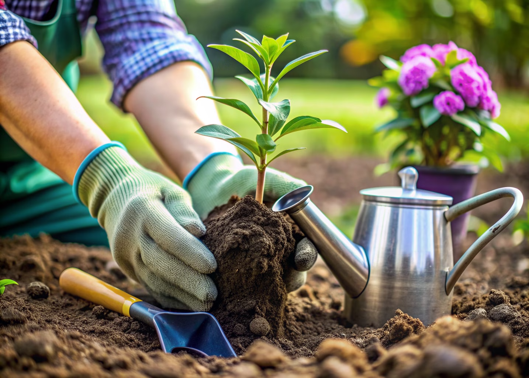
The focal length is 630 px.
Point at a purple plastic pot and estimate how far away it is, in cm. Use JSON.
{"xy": [453, 188], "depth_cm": 85.0}
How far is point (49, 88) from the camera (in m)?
0.704
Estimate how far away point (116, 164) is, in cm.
69.6
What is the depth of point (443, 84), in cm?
86.6
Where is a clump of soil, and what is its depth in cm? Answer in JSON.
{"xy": [249, 268], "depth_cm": 60.5}
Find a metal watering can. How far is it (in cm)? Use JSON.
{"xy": [397, 247], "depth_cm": 64.7}
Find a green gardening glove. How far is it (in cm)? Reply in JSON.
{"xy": [148, 227], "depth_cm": 64.5}
